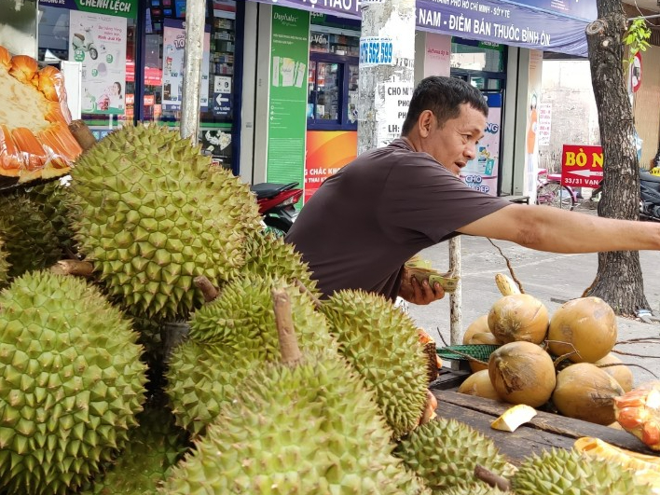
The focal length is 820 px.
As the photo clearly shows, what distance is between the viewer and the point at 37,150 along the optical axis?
1.76m

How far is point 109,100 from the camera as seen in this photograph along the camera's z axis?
27.5ft

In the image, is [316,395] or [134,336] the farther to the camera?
[134,336]

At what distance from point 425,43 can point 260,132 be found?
3.70m

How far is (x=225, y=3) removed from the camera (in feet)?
31.2

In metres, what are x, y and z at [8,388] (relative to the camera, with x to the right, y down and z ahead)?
(-0.51, 0.23, 1.30)

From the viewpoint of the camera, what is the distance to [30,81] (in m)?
1.94

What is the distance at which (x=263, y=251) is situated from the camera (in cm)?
175

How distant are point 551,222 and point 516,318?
722mm

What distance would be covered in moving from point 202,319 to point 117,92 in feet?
24.5

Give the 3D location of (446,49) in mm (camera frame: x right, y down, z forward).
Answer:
(1807, -3080, 12867)

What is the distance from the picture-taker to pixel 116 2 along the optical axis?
8280mm

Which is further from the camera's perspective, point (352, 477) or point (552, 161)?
point (552, 161)

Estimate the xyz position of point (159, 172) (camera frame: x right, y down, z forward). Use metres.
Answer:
(-0.33, -0.14, 1.57)

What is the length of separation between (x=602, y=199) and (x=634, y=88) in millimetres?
9275

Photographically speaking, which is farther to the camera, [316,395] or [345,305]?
[345,305]

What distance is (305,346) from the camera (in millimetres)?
1414

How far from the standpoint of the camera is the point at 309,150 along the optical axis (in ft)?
35.4

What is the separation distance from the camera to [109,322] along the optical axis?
142cm

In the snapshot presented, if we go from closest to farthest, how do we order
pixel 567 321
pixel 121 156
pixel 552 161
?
pixel 121 156
pixel 567 321
pixel 552 161

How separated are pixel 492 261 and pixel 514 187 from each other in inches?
211

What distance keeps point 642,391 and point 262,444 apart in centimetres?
183

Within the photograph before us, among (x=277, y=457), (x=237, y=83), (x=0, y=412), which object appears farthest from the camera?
(x=237, y=83)
